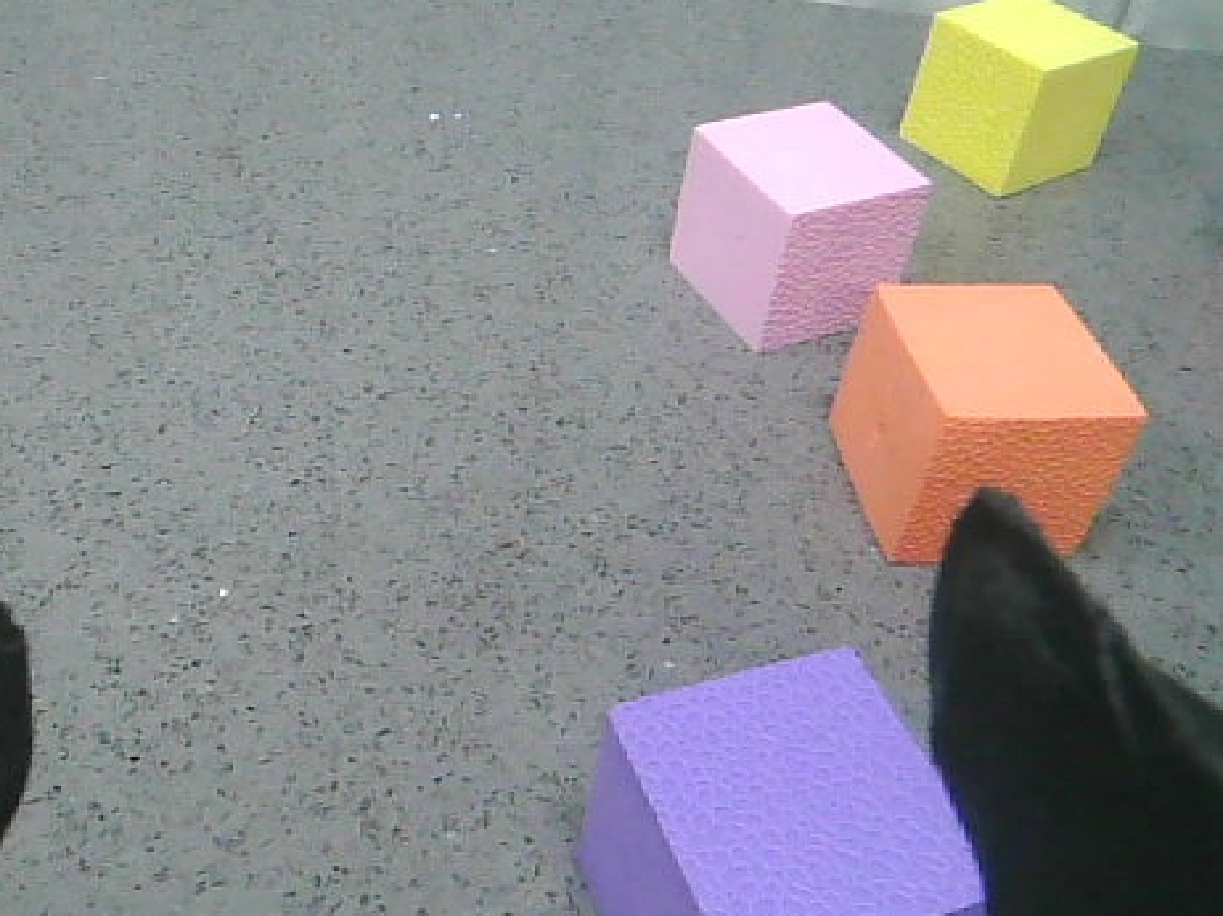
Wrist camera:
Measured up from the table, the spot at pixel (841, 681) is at 6.0 centimeters.
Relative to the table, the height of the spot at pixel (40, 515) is 0.0 centimeters.
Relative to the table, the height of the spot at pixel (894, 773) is 5.9 centimeters.
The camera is 28.5 centimeters above the table.
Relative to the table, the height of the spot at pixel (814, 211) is 5.9 centimeters.
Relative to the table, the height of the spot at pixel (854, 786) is 5.9 centimeters.
